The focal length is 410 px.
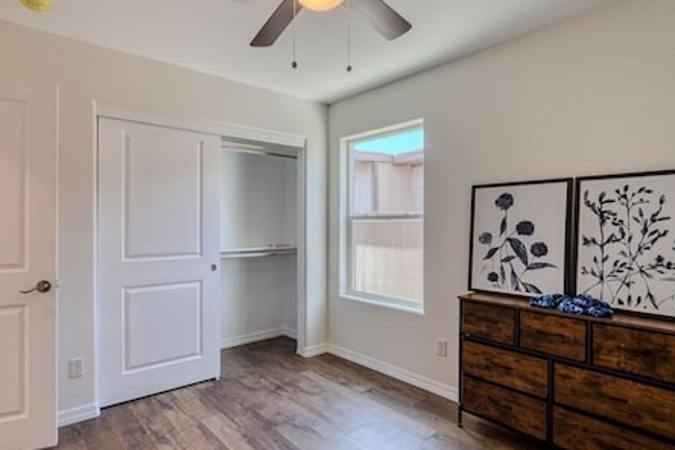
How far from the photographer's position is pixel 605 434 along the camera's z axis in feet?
6.98

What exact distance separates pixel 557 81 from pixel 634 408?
1755 mm

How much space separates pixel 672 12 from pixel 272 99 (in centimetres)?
251

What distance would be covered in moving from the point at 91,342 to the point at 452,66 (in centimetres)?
311

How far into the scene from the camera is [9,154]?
199 cm

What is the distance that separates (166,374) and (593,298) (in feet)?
9.05

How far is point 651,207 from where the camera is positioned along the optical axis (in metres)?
2.27

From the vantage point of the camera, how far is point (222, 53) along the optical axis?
2.69 m

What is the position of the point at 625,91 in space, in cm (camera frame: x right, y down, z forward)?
(149, -70, 238)

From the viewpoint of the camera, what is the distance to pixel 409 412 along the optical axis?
2.80 meters

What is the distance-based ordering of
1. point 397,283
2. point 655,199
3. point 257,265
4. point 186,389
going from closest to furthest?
point 655,199 → point 186,389 → point 397,283 → point 257,265

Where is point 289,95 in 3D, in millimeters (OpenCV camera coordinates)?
(-449, -1155, 3589)

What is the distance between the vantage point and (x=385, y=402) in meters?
2.94

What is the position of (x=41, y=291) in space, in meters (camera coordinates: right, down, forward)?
(-1.65, 0.37, 2.07)

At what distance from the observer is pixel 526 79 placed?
270 centimetres

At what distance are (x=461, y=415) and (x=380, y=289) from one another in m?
1.23

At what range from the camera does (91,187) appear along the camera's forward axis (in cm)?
245

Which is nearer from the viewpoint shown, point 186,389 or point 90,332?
point 90,332

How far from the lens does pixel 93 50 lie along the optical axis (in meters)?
2.45

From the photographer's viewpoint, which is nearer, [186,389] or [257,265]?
[186,389]

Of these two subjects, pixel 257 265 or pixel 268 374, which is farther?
pixel 257 265

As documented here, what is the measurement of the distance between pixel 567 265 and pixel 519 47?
53.6 inches

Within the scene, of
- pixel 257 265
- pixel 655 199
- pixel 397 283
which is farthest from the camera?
pixel 257 265
